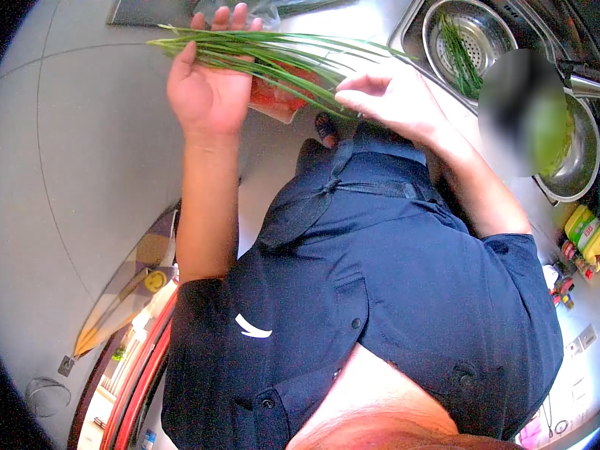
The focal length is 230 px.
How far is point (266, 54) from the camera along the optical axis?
0.686 feet

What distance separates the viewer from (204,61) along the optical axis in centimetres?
20.3

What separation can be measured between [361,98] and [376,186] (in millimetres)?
105

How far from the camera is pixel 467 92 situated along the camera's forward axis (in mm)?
463

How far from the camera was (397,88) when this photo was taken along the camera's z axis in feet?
0.676

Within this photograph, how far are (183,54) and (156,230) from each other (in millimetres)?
573

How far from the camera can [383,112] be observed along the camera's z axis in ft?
0.704

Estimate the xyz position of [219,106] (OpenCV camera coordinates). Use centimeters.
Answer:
(-9.0, -12.6, 21.6)

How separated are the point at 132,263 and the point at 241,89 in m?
0.587

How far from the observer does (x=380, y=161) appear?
291 millimetres

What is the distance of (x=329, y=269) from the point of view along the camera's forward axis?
0.220 m

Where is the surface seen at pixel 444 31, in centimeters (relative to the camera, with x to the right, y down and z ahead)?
(40.7, -55.8, 38.5)

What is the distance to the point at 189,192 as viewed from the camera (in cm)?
26.4

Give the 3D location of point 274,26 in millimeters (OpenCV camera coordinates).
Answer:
(-49, -309, 261)

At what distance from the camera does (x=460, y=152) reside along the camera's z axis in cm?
20.7
